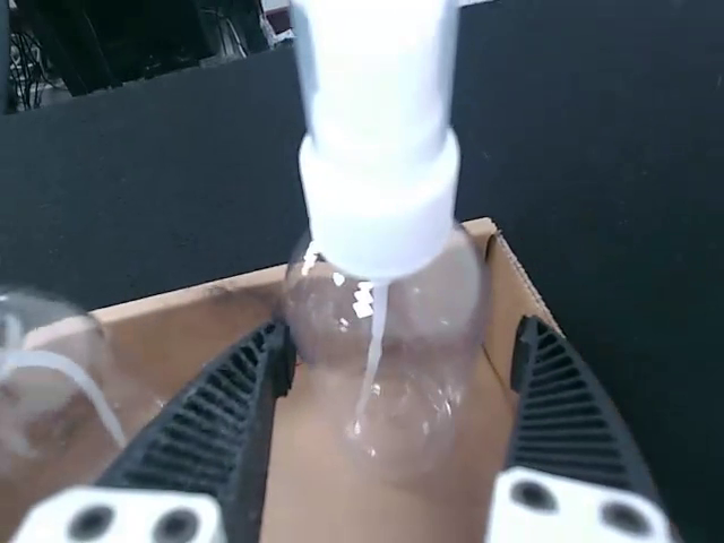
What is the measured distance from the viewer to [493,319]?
0.165 metres

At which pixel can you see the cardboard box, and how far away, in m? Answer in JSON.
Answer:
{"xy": [148, 322], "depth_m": 0.146}

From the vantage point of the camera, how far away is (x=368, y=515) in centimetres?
15.3

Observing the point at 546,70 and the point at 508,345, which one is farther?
the point at 546,70

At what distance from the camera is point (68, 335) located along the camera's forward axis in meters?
0.105

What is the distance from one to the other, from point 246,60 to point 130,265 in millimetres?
138

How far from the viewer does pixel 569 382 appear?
10.1cm

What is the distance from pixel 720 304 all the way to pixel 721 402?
37 millimetres

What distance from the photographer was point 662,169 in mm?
219

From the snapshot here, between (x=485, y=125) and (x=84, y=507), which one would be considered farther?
(x=485, y=125)

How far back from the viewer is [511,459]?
86 mm

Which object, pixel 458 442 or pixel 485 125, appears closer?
pixel 458 442

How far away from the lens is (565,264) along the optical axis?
7.74 inches

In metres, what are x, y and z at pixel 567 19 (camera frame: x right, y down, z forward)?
(0.116, -0.135, 0.283)

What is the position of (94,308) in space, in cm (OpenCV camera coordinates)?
(-10.2, 1.6, 20.2)

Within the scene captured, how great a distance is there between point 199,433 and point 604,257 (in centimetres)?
16.5

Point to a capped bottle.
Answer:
(379, 260)

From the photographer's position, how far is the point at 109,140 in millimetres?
256

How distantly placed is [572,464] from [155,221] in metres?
0.193
